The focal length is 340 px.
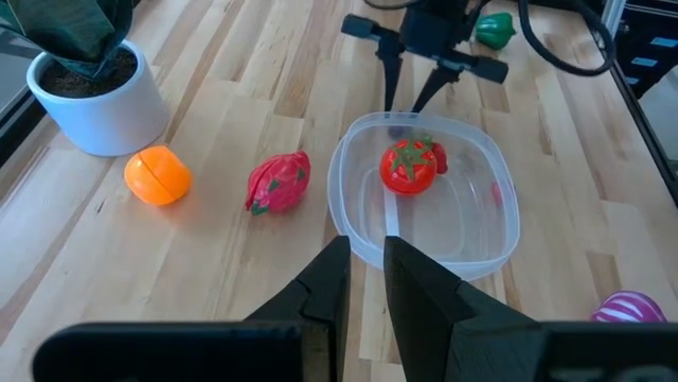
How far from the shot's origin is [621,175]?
409mm

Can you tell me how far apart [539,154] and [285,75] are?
33.0 cm

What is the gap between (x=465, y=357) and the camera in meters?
0.055

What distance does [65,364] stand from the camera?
36 millimetres

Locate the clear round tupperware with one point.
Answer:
(425, 202)

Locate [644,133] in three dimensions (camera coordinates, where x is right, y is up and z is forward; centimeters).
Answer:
(40.8, 8.4, 45.8)

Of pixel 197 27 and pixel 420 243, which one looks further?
pixel 197 27

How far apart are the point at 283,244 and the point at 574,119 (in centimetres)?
41.9

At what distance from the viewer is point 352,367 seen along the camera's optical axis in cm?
26.9

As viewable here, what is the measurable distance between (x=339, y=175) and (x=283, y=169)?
0.073 m

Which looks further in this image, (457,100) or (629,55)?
(629,55)

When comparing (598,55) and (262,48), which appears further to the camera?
(598,55)

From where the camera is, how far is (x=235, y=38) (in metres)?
0.468

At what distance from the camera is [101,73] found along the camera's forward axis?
1.002 feet

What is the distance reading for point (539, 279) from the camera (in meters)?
0.325

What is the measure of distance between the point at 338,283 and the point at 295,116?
352 mm

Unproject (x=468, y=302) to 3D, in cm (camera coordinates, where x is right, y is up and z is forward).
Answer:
(2.4, -2.0, 6.5)

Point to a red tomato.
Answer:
(408, 168)

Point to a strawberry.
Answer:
(439, 159)

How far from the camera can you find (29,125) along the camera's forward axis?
34.7 centimetres
